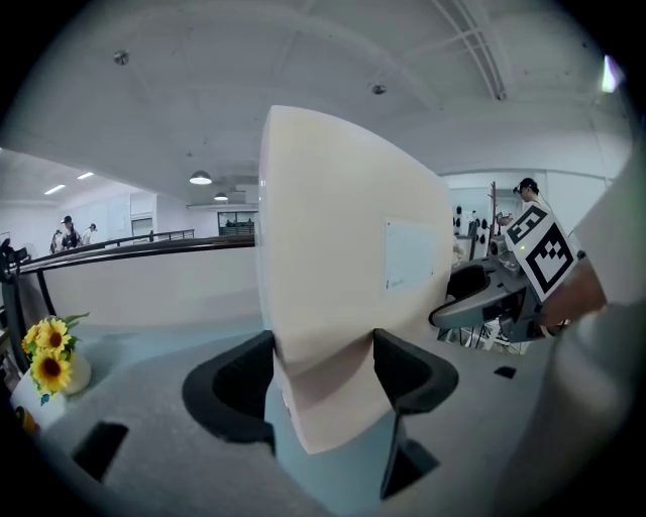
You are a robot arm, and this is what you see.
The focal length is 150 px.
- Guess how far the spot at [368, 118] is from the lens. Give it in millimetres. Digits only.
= 2583
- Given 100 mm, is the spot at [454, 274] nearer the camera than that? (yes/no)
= No.
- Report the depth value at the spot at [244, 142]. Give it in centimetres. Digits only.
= 329.1
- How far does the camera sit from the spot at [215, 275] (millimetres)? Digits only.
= 405
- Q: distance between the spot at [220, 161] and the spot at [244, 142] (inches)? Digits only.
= 48.7
